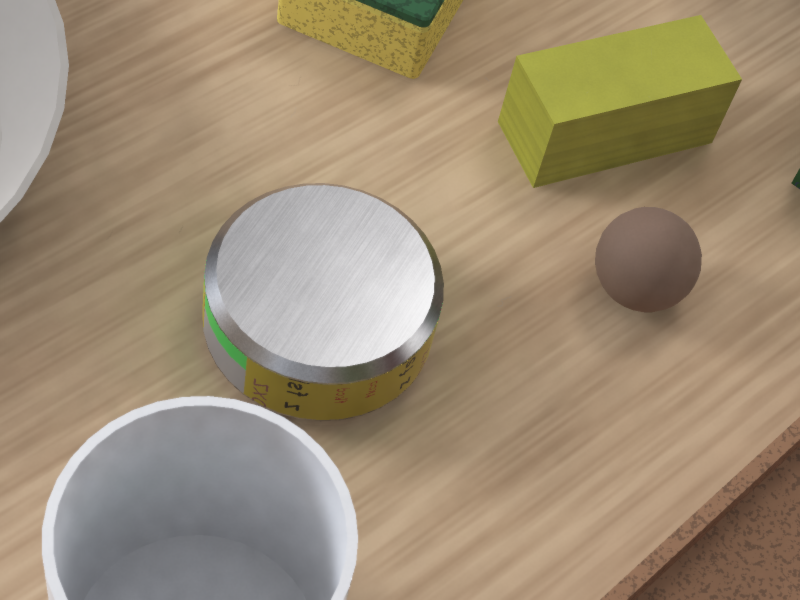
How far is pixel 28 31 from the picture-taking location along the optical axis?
0.60 metres

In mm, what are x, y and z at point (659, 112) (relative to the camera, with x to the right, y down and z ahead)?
(102, -74, 616)

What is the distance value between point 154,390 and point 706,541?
0.20 metres

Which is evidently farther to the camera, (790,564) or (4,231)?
(4,231)

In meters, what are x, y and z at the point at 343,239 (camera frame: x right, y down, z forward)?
(-0.020, -0.022, 0.558)

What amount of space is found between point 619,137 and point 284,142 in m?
0.13

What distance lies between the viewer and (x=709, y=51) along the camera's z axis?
62.5 cm

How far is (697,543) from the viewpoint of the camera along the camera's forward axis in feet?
1.79

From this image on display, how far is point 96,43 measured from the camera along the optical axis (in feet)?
2.09

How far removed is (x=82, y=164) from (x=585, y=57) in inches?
7.90

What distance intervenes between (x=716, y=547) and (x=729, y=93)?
7.38 inches

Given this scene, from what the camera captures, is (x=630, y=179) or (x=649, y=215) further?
(x=630, y=179)

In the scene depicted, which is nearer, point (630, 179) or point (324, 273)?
point (324, 273)

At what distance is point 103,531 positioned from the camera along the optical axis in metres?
0.49

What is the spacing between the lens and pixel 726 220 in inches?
24.84

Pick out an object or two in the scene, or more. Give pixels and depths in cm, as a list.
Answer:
- ball (648, 259): 57.0 cm

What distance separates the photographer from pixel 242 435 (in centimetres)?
46.1

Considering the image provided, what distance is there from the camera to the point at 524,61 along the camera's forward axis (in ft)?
2.00
